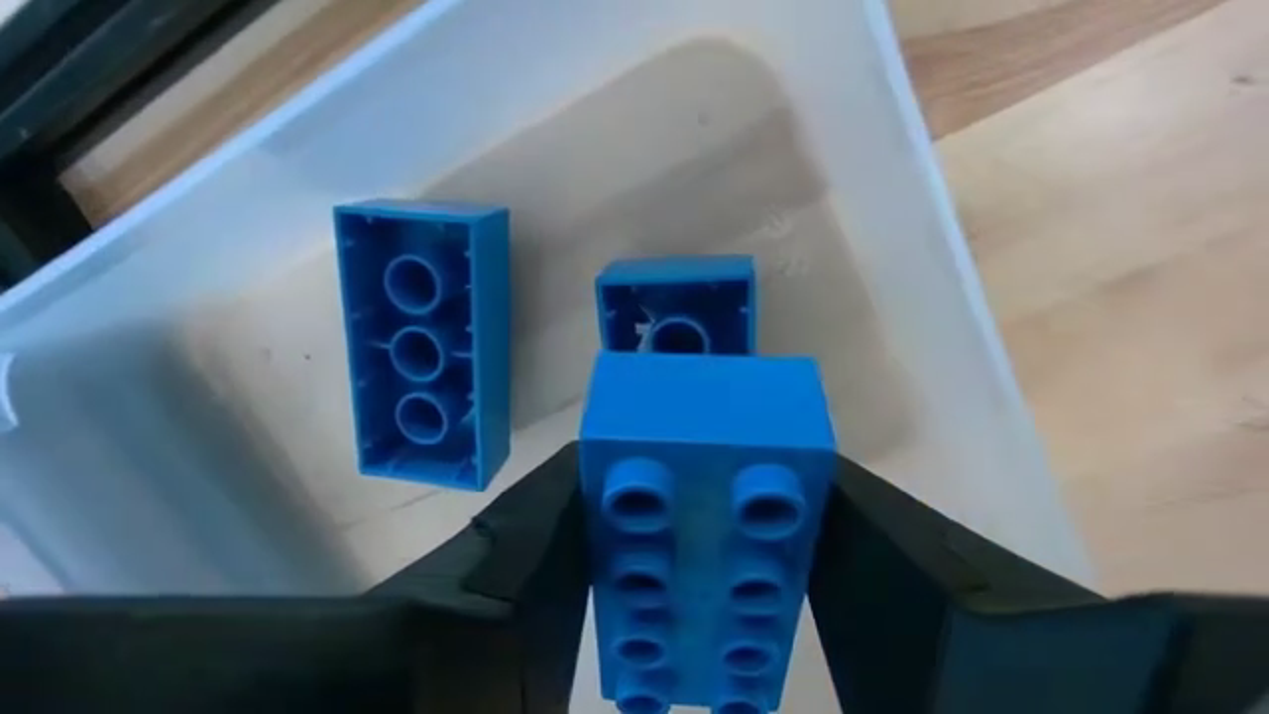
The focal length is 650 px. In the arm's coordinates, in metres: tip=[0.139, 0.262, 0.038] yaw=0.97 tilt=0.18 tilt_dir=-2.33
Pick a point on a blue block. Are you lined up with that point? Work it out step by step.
Blue block: at (702, 506)
Where the gripper would land: (698, 475)
Error right in the image ≈ 0.004 m
Error up in the image ≈ 0.007 m, ignoring height (the point only appears below the landing spot because of the viewpoint)
Image right, in the arm's axes = (cos(yaw), sin(yaw)) = (cos(0.97), sin(0.97)) = (0.565, 0.825)
Image up, in the arm's axes = (-sin(yaw), cos(yaw)) = (-0.825, 0.565)
Move = error right × image right + error up × image up = 0.004 × (0.565, 0.825) + 0.007 × (-0.825, 0.565) = (-0.004, 0.007) m
Goal = tip + move = (0.139, 0.262) + (-0.004, 0.007) = (0.135, 0.269) m
Distance to move = √((-0.004)² + 0.007²) = 0.008 m
Lined up (within 0.02 m)? 0.008 < 0.02, so yes
